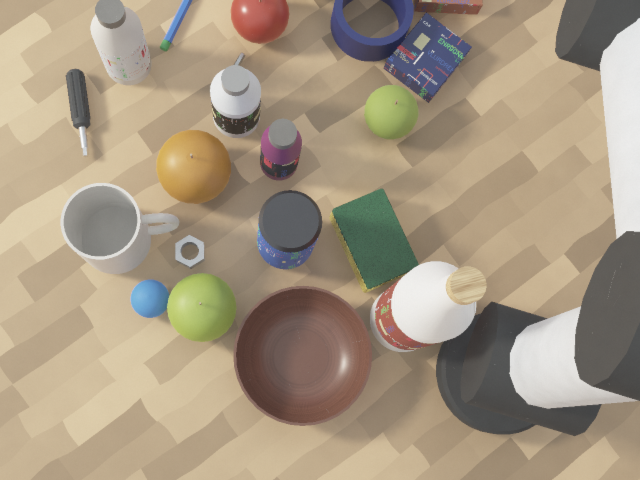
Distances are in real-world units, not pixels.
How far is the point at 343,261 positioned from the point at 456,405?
0.682ft

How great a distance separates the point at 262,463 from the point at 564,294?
0.405 m

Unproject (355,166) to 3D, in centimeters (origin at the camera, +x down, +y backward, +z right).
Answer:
(-8.8, -101.5, 4.3)

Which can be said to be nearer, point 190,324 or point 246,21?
point 190,324

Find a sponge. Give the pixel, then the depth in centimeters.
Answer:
[373, 240], 95.8 centimeters

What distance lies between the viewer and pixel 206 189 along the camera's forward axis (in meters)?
0.932

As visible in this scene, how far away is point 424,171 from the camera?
3.350 ft

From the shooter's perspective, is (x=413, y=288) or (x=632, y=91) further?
(x=413, y=288)

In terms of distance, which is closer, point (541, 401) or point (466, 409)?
point (541, 401)

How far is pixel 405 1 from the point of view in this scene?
100.8 centimetres

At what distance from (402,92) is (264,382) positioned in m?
0.367

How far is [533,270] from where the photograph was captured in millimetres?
1010

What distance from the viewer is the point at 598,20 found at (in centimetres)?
65.3

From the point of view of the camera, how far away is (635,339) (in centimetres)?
50.1

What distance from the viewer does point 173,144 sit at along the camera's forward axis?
0.929 metres

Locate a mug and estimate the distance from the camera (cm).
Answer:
[110,227], 97.2 cm

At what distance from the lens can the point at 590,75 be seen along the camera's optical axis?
106.3 centimetres

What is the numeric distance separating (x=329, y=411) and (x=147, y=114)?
40.7 cm

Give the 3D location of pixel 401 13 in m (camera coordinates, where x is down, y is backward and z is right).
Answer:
(-0.276, -1.031, 0.099)
